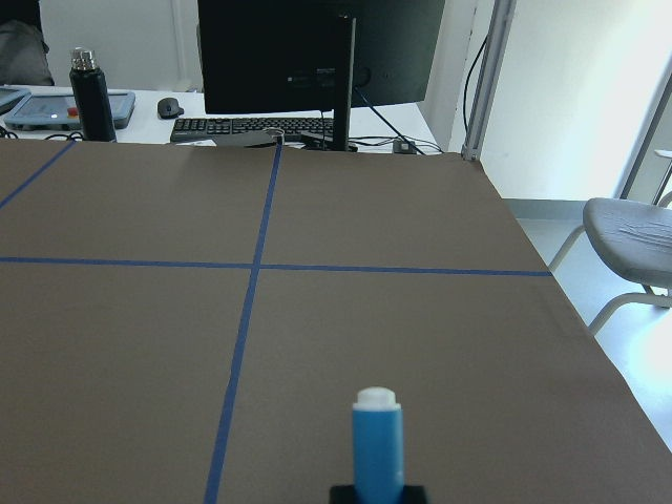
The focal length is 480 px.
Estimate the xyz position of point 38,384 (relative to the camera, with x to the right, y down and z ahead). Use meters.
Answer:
(-0.285, 0.129, 0.463)

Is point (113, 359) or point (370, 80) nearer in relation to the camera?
point (113, 359)

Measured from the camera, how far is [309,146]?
1.164 meters

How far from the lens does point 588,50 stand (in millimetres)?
2178

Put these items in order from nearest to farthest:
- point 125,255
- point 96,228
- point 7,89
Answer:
point 125,255
point 96,228
point 7,89

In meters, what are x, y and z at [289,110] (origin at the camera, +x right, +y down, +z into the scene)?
(-0.105, -0.312, 1.081)

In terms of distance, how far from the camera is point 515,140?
2.401 metres

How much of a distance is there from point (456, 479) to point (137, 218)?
0.564 metres

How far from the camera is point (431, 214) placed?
2.566 feet

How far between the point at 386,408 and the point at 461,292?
482mm

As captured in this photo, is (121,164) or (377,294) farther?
(121,164)

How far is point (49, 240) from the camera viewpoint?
26.09 inches

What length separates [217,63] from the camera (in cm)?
97.0

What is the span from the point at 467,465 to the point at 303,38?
873mm

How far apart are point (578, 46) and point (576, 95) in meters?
0.222

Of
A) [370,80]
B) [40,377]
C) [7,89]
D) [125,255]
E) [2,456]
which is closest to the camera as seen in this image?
[2,456]

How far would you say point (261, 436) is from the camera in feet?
1.414

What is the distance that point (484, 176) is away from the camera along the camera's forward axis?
0.916 metres

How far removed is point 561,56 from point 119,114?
6.244 feet

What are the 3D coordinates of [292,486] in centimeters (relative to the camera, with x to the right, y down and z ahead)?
(-3.6, 19.2, 39.4)

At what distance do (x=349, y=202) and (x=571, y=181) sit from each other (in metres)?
2.134

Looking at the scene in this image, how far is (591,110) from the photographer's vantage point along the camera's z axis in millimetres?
2330

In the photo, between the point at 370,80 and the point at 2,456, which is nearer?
the point at 2,456
